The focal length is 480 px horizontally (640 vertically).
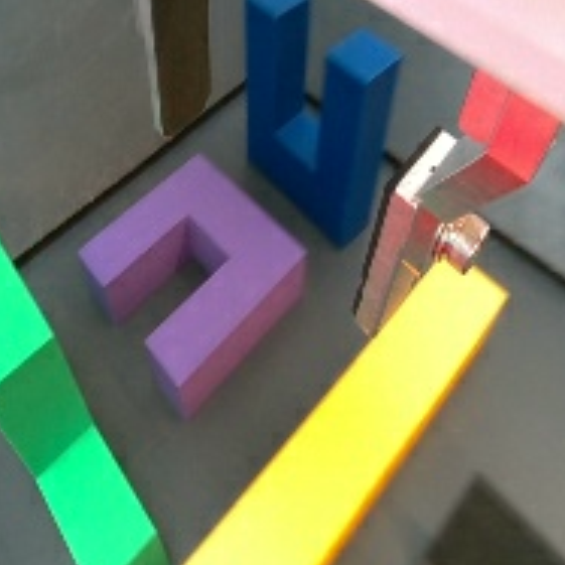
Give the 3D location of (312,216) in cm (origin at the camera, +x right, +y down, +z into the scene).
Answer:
(2.1, -3.5, 33.9)

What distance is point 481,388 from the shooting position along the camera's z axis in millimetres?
285

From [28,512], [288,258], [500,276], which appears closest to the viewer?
[28,512]

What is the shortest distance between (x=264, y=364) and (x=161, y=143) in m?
0.166

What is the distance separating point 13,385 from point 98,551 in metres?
0.062

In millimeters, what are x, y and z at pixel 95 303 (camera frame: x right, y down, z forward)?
(-122, 10, 299)

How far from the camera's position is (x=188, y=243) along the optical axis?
0.315 m

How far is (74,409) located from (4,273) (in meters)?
0.051

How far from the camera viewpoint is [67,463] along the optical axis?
0.660 feet

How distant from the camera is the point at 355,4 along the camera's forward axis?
387 mm

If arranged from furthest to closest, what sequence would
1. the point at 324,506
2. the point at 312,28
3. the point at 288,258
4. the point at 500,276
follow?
the point at 312,28 > the point at 500,276 > the point at 288,258 > the point at 324,506

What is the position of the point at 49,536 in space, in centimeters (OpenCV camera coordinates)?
(-11.8, 9.7, 22.8)

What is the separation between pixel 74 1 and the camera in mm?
323

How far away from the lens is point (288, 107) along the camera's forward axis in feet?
1.094

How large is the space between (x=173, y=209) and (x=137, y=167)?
80 millimetres

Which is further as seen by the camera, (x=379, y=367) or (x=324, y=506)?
(x=379, y=367)

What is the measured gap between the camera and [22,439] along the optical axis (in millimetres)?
180

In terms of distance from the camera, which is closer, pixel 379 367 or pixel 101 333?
pixel 379 367

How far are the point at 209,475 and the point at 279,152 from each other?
17.5 cm

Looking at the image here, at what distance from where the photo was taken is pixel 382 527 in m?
0.243

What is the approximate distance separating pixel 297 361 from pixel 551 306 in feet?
0.547

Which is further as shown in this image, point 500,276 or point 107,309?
point 500,276

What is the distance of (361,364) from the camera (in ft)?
0.802
